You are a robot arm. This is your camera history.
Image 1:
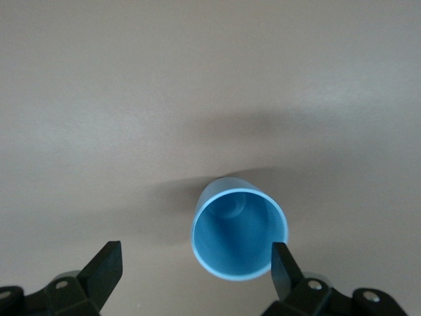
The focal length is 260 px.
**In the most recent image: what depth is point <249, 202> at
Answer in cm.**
28.7 centimeters

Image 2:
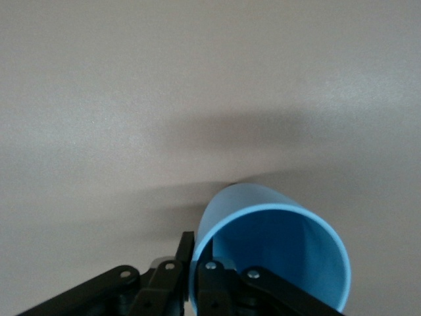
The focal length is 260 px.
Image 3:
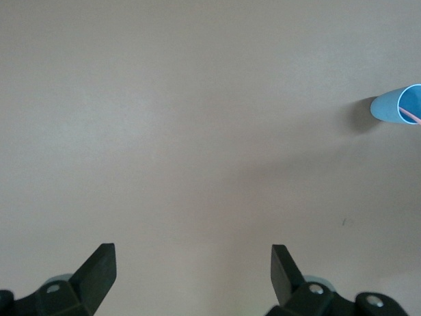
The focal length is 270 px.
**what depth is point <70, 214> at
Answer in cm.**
62.1 centimeters

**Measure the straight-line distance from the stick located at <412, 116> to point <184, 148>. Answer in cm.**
47.4 centimeters

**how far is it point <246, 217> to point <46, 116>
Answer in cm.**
51.4 centimeters

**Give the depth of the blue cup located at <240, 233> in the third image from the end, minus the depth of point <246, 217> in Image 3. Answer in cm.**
-37.9 centimeters

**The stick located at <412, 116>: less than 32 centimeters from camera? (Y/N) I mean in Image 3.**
N

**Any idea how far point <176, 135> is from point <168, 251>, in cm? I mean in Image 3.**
28.4 centimeters

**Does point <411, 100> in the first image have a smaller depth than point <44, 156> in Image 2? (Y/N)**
N

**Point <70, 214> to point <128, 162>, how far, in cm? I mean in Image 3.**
18.6 centimeters

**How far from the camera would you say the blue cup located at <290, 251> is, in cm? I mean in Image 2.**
18.0 centimeters

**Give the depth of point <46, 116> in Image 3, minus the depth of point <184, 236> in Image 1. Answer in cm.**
28.5 centimeters

